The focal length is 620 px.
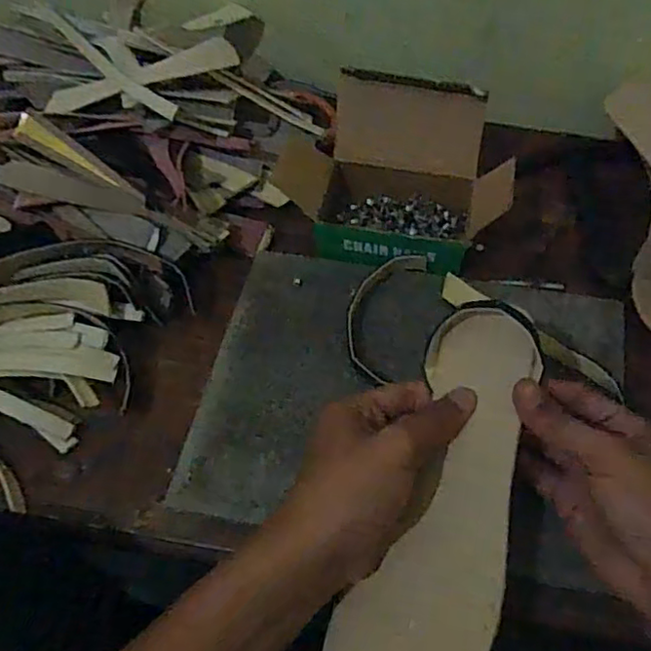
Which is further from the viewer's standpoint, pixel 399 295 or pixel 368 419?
pixel 399 295

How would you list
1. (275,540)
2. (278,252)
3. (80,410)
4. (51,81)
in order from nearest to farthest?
(275,540) < (80,410) < (278,252) < (51,81)

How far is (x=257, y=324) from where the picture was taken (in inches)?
18.81

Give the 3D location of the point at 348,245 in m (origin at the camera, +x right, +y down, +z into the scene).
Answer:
(0.021, -0.065, 0.506)

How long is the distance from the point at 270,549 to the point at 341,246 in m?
0.277

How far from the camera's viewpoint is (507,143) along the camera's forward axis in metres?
0.568

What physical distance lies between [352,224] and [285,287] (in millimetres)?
78

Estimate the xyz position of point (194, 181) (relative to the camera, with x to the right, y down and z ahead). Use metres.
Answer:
(-0.105, -0.119, 0.541)

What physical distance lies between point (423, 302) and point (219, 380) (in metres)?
0.161

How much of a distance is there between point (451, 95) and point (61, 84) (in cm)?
34.2

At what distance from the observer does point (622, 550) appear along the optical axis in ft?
0.997

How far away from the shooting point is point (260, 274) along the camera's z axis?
50.6cm

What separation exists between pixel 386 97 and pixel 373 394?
0.268 meters

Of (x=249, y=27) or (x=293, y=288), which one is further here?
(x=249, y=27)

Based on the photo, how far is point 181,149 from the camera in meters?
0.558

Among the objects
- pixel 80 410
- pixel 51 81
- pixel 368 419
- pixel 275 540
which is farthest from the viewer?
pixel 51 81

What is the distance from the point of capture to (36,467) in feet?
1.482

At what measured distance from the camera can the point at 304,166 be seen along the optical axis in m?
0.559

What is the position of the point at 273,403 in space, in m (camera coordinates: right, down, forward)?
(-0.034, 0.055, 0.442)

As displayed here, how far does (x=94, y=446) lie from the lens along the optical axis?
0.460 meters

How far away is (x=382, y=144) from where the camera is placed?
524 millimetres

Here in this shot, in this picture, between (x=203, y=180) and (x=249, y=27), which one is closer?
(x=203, y=180)

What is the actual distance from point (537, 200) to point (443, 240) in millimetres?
112
